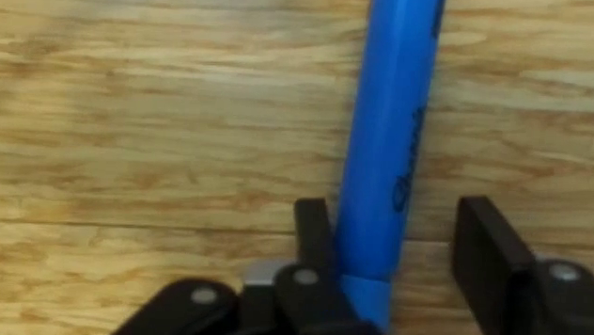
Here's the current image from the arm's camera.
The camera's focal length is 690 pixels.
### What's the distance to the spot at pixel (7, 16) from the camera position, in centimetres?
19.1

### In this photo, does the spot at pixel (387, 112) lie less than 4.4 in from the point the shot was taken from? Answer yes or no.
no

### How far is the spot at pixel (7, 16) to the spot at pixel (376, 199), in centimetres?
11.6

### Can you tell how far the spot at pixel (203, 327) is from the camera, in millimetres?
111

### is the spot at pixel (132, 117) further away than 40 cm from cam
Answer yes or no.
no

